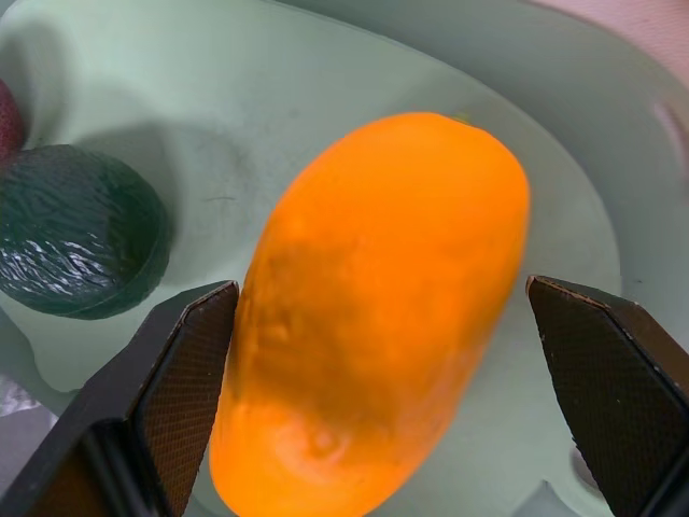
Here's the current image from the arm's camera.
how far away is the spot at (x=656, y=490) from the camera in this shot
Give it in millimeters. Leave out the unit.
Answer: 61
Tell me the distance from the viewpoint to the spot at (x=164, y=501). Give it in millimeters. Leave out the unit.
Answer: 64
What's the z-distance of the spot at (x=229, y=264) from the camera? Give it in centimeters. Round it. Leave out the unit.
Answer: 16
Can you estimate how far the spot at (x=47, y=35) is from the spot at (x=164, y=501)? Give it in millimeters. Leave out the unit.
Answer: 200
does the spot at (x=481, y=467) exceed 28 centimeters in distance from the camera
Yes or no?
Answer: No
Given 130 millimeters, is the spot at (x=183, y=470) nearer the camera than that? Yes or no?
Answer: Yes
